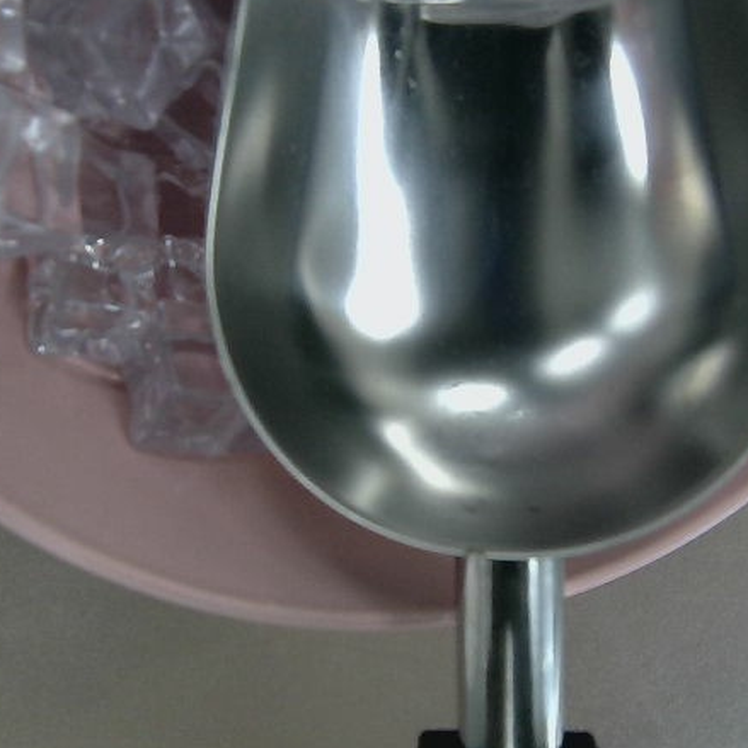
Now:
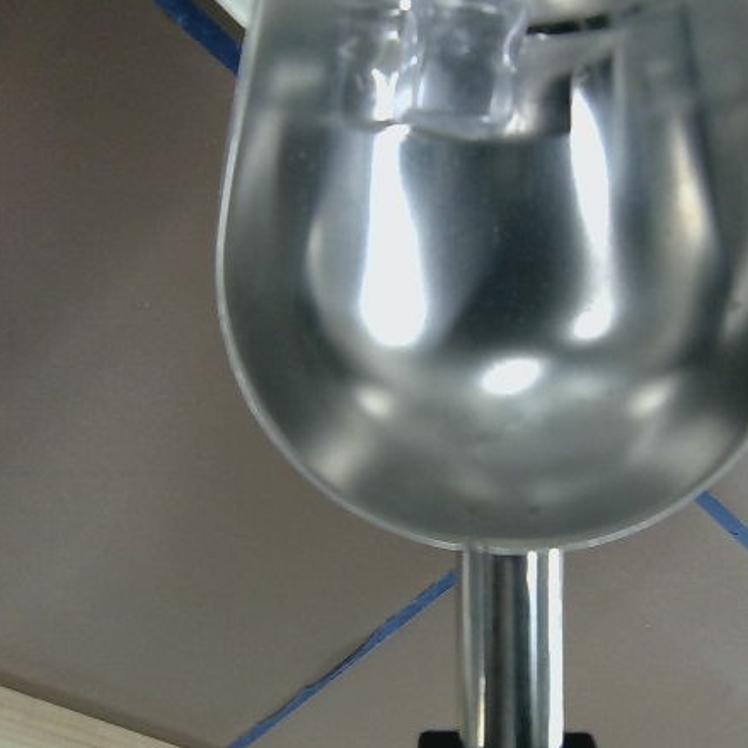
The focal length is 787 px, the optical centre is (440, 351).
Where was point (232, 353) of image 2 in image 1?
moved
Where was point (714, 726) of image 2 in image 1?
out of view
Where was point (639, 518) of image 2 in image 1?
moved
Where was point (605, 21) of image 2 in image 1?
out of view
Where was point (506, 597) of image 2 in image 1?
moved
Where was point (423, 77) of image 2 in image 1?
out of view
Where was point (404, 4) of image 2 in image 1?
out of view
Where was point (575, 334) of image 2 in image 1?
moved
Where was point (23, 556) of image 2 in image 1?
out of view
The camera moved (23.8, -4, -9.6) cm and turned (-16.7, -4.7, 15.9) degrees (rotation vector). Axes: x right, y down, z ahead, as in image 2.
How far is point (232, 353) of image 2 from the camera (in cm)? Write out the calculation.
Same point in image 1: it moved, so can't triangulate
Estimated depth: about 13.6 cm
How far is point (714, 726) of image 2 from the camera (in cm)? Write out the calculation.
Same point in image 1: out of view, so can't triangulate
Estimated depth: about 57.9 cm
